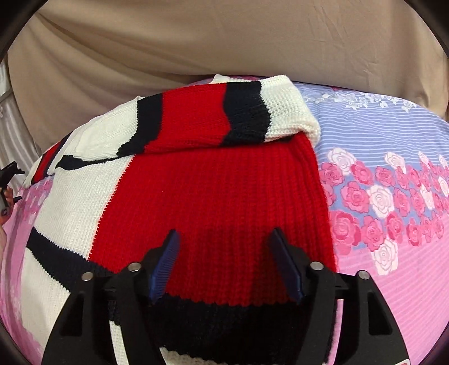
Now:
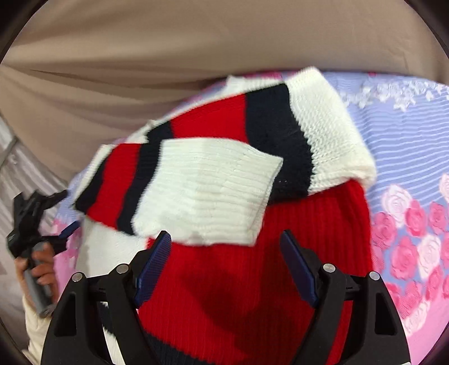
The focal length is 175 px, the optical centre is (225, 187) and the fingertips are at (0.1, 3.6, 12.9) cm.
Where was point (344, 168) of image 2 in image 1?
[294, 122]
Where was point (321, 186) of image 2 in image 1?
[275, 133]
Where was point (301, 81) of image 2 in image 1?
[272, 81]
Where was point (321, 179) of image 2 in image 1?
[275, 128]
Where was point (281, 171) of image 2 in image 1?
[244, 125]
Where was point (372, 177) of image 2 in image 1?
[316, 131]
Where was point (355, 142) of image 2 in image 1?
[305, 111]
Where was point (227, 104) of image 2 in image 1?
[211, 88]
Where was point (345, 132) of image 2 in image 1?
[297, 105]
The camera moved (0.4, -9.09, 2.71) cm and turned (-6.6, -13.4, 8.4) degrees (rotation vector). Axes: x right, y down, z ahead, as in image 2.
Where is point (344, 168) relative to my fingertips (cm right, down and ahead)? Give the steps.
Same point in image 1: (294, 122)
Lens distortion: too large to triangulate
Depth by eye ≈ 12.2 cm
Right of the camera ≈ 10.1 cm
Down from the camera ≈ -1.7 cm
Offset = (right, down, depth) - fingertips = (10.1, -1.7, 12.2) - (0.1, 3.6, 12.9) = (10.0, -5.3, -0.7) cm
Between the fingers? no
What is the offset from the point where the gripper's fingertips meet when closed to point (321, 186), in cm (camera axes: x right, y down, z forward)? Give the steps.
Same point in image 1: (275, 133)
Lens distortion: large, but it has little effect on this depth
Corrected for the turn = (275, 133) rotated by (6.6, 13.4, -8.4) degrees = (315, 92)
Disparity in y = 92 - 186 = -94 px
Pixels from centre = 92 - 187 = -95 px
Depth = (focal length × move down - pixels from centre × move ahead) / disparity = (175 × (-9.09) - (-95) × 2.71) / (-94) = (-1590.75 - (-257.45)) / (-94) = -1333.3 / (-94) = 14.2 cm
Right of the camera ≈ 8.7 cm
Down from the camera ≈ -0.1 cm
Offset = (right, down, depth) - fingertips = (8.7, -0.1, 14.2) - (0.1, 3.6, 12.9) = (8.6, -3.7, 1.3) cm
Between the fingers? no
